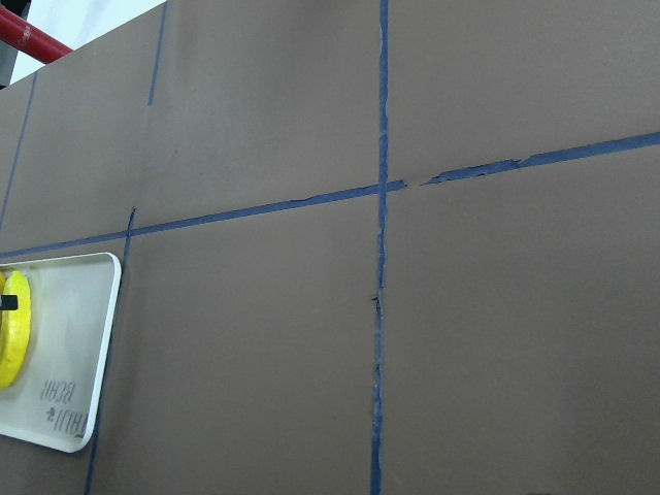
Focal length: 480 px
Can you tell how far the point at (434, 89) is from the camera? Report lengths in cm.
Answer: I'd say 47.5 cm.
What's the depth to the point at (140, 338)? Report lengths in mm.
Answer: The point at (140, 338) sits about 614 mm away.
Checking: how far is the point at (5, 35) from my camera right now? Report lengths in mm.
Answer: Roughly 1030 mm from the viewpoint.
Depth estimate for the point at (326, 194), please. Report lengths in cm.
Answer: It's about 51.4 cm away.
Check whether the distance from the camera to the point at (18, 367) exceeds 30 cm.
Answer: yes
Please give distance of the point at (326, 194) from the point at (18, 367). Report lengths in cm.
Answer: I get 57.8 cm.
